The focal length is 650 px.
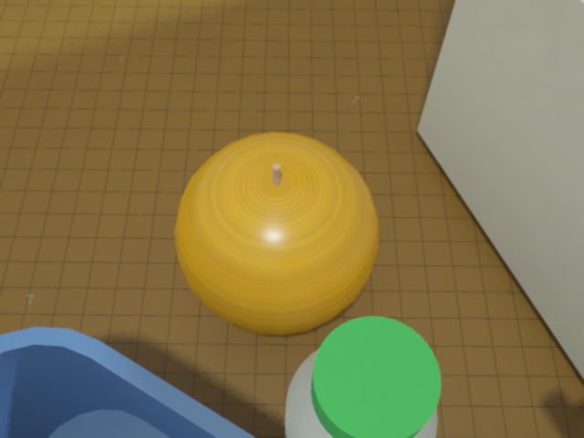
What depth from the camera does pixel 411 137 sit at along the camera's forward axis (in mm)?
322

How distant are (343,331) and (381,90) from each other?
0.207 meters

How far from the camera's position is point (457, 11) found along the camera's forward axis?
24.7cm

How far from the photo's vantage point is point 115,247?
0.950 feet

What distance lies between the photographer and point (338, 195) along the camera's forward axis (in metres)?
0.225

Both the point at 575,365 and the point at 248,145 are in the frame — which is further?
the point at 575,365

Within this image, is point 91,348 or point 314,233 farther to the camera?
point 314,233

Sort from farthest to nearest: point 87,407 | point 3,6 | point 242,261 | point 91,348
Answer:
1. point 3,6
2. point 87,407
3. point 242,261
4. point 91,348

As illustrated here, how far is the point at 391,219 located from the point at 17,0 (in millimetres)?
247

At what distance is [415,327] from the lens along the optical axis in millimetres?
273

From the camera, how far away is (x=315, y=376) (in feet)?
0.496

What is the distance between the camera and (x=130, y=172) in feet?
1.017

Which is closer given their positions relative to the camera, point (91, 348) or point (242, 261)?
point (91, 348)

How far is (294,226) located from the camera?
216 millimetres

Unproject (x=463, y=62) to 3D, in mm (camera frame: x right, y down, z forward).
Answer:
(68, -62, 256)

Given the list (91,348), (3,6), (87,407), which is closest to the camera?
(91,348)

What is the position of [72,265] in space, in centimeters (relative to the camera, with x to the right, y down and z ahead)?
(-9.7, 2.0, 28.5)

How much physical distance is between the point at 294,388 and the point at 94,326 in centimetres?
12.5

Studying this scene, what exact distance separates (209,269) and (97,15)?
0.679 feet

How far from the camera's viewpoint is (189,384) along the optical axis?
260 millimetres

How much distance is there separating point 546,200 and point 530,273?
4.1 centimetres

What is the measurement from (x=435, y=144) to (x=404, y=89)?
0.160ft

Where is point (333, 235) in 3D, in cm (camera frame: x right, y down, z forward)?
(1.4, 0.6, 22.0)
